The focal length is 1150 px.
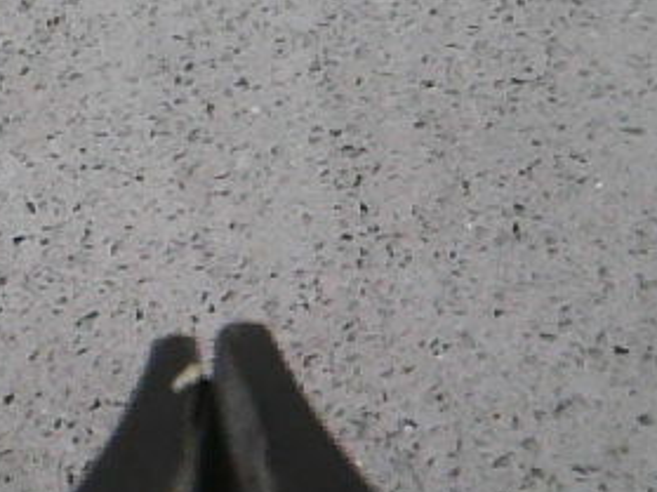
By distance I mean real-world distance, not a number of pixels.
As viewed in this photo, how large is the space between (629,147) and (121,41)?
0.12 m

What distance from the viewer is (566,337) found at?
234 millimetres

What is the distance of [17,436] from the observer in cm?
23.0

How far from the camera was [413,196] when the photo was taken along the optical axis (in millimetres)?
255

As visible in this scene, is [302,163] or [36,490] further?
[302,163]

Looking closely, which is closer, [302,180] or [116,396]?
[116,396]

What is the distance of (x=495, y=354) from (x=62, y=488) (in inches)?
3.43

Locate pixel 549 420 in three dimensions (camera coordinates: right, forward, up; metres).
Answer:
(0.041, 0.225, -0.032)

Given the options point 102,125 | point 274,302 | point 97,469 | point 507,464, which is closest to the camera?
point 97,469

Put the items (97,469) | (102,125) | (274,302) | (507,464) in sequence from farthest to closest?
(102,125)
(274,302)
(507,464)
(97,469)

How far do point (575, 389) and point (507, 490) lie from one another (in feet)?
0.08

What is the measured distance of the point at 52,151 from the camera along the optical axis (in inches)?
10.56

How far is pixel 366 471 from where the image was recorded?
22.2 cm

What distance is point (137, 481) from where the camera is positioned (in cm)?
8.6

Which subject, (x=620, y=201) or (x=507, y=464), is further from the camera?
(x=620, y=201)

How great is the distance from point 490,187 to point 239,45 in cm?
7.3

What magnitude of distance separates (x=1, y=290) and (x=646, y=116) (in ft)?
0.48

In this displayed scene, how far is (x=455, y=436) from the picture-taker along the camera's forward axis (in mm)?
224

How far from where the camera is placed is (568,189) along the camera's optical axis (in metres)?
0.25

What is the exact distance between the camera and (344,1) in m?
0.29

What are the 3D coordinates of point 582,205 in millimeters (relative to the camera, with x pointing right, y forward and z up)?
(53, 250, 9)

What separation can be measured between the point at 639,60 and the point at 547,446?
0.320 ft

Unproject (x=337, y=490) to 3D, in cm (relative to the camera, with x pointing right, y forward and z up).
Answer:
(0.1, 8.6, -1.7)
